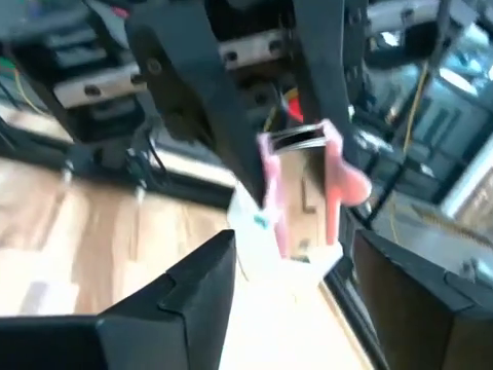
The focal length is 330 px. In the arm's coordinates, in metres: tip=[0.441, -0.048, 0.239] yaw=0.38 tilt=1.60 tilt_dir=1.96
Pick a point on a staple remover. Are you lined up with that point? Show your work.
Staple remover: pixel (304, 190)
Going straight down, the gripper lands at: (301, 241)
Error right in the picture ≈ -0.009 m
Error up in the picture ≈ -0.009 m, after correcting for the viewing angle (in raw pixels, the point is above the landing spot)
Picture right, in the arm's axes = (cos(yaw), sin(yaw)) = (cos(0.38), sin(0.38)) = (0.929, 0.371)
Picture up, in the arm's axes = (-sin(yaw), cos(yaw)) = (-0.371, 0.929)
Move = error right × picture right + error up × picture up = -0.009 × (0.929, 0.371) + (-0.009) × (-0.371, 0.929) = (-0.005, -0.012) m
Goal = tip + move = (0.441, -0.048) + (-0.005, -0.012) = (0.436, -0.060) m
Distance to move = √((-0.005)² + (-0.012)²) = 0.013 m
Lined up (within 0.02 m)? 0.013 < 0.02, so yes
